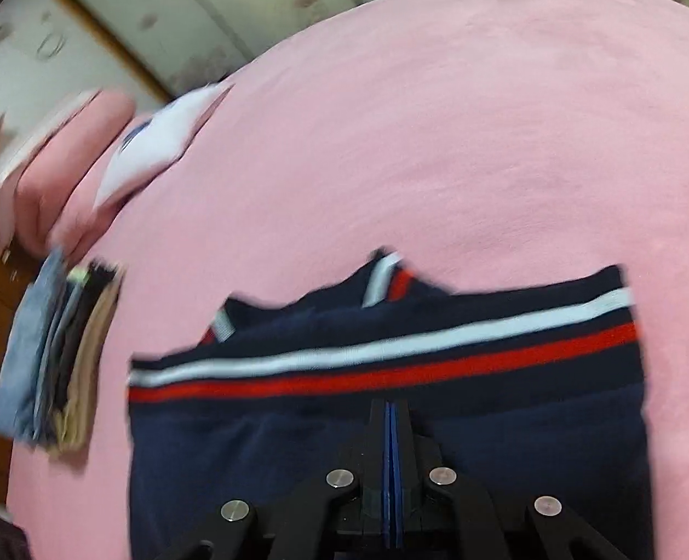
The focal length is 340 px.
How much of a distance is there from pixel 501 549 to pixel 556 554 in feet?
0.044

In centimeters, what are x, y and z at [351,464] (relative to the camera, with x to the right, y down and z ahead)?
(0.1, 5.2, 8.5)

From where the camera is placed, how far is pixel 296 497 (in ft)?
0.225

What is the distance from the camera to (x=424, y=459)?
8.4 centimetres

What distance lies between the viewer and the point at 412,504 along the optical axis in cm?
6.8

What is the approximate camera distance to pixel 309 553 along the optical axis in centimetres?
5.0

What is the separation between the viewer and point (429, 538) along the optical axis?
0.059 m

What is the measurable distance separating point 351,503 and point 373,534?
0.039 feet

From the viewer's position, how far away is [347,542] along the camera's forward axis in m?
0.061

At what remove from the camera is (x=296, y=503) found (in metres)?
0.066

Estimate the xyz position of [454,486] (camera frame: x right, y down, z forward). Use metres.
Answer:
(0.027, 0.051, 0.068)

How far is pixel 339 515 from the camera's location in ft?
0.220

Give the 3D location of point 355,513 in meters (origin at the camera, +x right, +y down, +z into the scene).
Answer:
(0.001, 0.056, 0.067)

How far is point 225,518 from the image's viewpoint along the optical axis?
62mm
